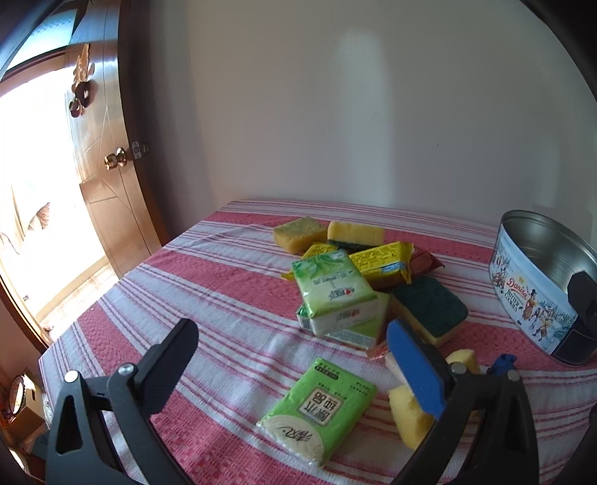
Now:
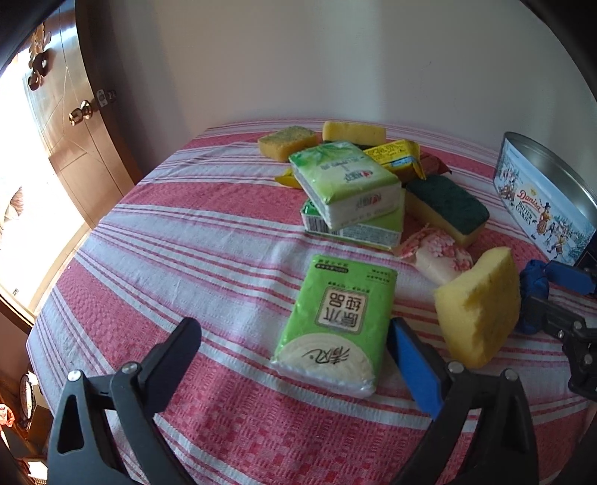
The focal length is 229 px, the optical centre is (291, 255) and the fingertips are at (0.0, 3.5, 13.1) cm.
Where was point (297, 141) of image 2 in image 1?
[307, 236]
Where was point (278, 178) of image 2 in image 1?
[284, 274]
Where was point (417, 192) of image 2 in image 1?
[400, 298]
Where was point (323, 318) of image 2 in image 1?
[304, 408]
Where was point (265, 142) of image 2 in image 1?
[278, 233]
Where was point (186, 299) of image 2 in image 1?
[197, 369]
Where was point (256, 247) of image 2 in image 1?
[258, 336]
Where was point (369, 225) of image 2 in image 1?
[350, 330]
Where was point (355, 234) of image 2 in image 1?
[338, 335]
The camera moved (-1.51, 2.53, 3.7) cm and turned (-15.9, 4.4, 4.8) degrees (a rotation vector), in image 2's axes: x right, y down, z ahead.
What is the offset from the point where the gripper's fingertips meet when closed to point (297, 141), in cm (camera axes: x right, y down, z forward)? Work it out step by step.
Same point in image 1: (307, 236)
Lens distortion: too large to triangulate
Depth ≈ 24.3 cm
Right of the camera ≈ 0.8 cm
Down from the camera ≈ -13.3 cm
From the fingertips = (right, down, depth) − fingertips = (0.8, -13.3, 24.3) − (0.0, 3.5, 13.1) = (0.8, -16.8, 11.2) cm
Between the fingers? no
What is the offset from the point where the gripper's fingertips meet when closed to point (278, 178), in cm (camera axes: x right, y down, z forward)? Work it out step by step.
Same point in image 1: (284, 274)
Lens distortion: too large to triangulate
Depth ≈ 21.0 cm
Right of the camera ≈ -1.2 cm
Down from the camera ≈ -7.4 cm
From the fingertips = (right, down, depth) − fingertips = (-1.2, -7.4, 21.0) − (0.0, 3.5, 13.1) = (-1.2, -10.9, 7.9) cm
Between the fingers? no
